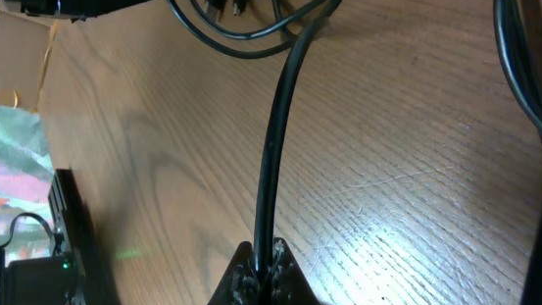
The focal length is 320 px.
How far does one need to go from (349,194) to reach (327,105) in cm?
5.2

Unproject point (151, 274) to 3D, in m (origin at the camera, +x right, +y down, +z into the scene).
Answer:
(-0.115, 0.117, 0.298)

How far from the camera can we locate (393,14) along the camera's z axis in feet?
0.534

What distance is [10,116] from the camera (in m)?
0.735

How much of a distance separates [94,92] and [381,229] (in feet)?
1.505

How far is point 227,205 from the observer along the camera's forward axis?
0.764ft

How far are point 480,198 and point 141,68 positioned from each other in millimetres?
344

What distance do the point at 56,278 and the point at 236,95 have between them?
306 millimetres

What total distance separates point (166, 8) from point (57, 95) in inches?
17.19

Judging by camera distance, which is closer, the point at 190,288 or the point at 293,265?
the point at 293,265

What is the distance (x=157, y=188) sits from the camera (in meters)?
0.306

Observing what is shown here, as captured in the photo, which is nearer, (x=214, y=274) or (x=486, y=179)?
(x=486, y=179)

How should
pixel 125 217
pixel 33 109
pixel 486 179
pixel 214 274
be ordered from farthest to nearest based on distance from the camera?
pixel 33 109, pixel 125 217, pixel 214 274, pixel 486 179

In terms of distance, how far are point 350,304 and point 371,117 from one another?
96 mm

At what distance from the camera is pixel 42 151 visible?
0.823 m

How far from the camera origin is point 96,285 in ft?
1.156

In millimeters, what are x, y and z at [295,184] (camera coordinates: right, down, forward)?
(15, 20, 193)

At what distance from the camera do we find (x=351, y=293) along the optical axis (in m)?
0.163

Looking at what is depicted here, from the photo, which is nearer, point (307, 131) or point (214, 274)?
point (307, 131)

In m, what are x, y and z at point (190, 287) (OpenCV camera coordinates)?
(-0.065, 0.110, 0.253)

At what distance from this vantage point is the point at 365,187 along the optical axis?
16.4cm

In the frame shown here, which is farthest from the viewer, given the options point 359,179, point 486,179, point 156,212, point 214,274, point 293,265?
point 156,212

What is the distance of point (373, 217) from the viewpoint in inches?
6.27
